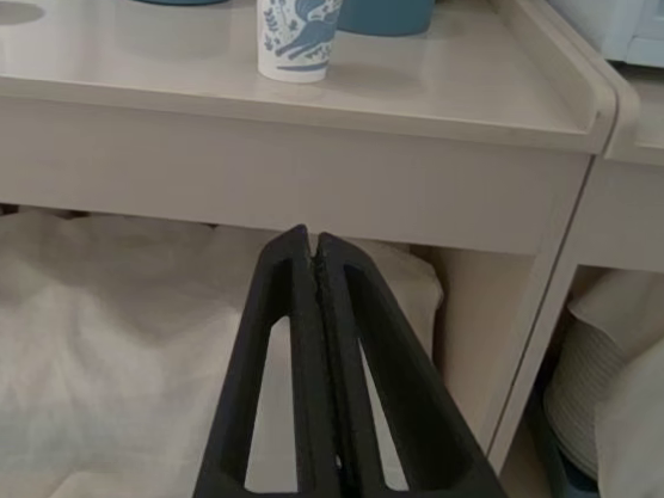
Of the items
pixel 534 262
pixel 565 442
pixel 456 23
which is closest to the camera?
pixel 534 262

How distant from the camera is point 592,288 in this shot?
85.4 centimetres

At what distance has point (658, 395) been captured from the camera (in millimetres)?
815

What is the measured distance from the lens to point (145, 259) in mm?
853

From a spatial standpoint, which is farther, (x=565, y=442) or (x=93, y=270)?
(x=565, y=442)

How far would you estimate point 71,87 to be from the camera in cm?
53.4

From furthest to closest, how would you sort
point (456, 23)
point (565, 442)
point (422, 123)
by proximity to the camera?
point (565, 442)
point (456, 23)
point (422, 123)

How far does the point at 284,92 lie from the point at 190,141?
7.6cm

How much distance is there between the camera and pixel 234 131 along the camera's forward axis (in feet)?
1.828

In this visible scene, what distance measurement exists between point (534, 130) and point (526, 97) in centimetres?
6.2

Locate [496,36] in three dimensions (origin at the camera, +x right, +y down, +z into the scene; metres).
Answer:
(0.149, -0.196, 0.753)

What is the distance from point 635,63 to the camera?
71.7 cm

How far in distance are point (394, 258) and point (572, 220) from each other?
1.033ft

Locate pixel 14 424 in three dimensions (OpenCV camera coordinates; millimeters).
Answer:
(-346, 190, 809)

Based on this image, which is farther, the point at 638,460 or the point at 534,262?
the point at 638,460

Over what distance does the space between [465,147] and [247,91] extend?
15.9 centimetres

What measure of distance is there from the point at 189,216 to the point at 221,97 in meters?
0.104

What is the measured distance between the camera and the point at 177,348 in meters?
0.788

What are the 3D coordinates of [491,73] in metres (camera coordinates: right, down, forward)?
(0.126, -0.142, 0.658)

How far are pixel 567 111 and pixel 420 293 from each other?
0.322 m

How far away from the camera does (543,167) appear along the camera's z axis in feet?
1.908

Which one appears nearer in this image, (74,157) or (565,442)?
(74,157)

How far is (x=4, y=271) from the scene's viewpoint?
81.6 centimetres
